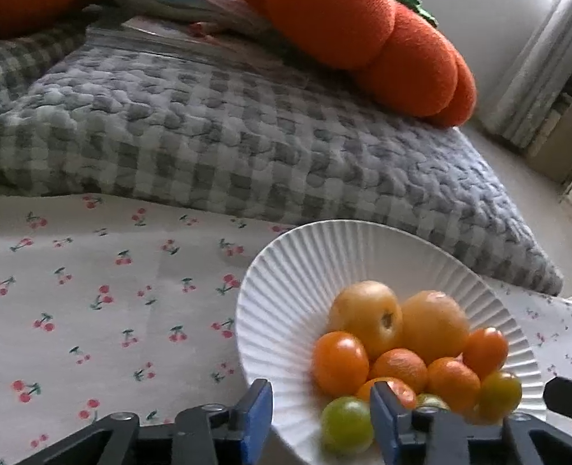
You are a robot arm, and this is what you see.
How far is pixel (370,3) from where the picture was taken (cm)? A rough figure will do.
37 cm from the camera.

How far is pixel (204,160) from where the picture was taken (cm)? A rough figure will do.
32 cm from the camera.

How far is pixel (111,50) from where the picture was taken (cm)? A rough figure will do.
36 cm from the camera.

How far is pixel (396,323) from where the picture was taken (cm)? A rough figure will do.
25 cm from the camera.

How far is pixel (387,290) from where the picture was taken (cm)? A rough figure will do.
25 cm from the camera.

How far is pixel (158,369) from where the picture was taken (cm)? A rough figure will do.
22 cm from the camera.

